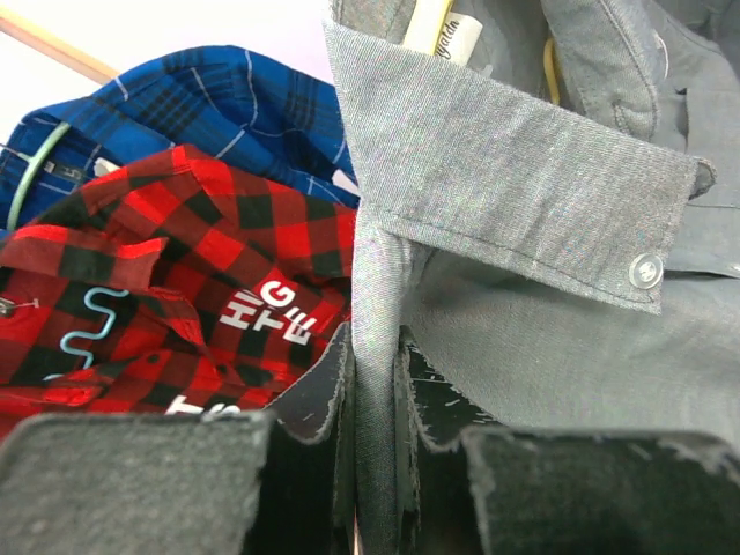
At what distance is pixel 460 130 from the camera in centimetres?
11.6

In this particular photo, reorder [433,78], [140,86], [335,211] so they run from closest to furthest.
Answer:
[433,78], [140,86], [335,211]

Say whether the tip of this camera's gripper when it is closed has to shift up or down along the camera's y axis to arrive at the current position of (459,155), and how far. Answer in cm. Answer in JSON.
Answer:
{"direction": "up", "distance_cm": 5.1}

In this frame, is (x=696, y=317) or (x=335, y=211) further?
(x=335, y=211)

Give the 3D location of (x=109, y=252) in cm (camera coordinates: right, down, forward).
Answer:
(-23.1, -2.2, 38.8)

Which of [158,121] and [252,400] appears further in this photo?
[252,400]

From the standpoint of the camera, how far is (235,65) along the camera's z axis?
45.0 centimetres

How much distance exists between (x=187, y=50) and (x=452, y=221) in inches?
16.51

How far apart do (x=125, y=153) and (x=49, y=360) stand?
0.208 meters

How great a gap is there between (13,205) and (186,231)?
0.554ft

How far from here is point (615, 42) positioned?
16.3cm

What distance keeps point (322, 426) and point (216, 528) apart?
0.040 m

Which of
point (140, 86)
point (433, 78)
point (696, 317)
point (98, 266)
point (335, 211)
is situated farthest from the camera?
point (335, 211)

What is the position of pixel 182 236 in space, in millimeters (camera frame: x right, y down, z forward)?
(-183, -39, 424)

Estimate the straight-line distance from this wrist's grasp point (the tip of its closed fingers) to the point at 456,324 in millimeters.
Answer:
35

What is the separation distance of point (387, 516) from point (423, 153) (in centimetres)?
9.2

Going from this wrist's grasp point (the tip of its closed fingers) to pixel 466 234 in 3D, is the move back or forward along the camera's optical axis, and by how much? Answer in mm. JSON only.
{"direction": "back", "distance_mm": 25}

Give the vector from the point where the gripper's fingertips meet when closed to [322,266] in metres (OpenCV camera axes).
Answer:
(-0.063, -0.033, 0.372)

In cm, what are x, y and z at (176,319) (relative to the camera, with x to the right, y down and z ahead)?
(-19.8, 4.1, 44.5)

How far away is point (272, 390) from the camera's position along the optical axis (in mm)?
549

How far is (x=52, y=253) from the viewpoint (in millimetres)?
363

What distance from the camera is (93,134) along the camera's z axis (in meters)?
0.400

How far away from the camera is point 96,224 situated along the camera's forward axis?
15.61 inches

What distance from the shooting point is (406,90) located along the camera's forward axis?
11.3 centimetres

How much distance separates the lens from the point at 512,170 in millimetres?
121

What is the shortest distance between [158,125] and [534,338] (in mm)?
423
